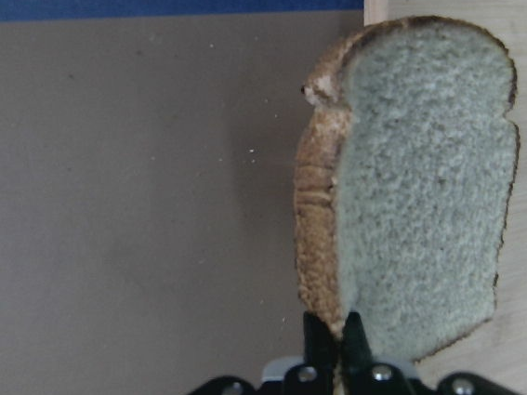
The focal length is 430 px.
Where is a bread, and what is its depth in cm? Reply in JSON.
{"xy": [407, 150], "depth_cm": 14.6}
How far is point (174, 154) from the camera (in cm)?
16.6
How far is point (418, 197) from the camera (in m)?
0.154
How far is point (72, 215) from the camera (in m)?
0.160
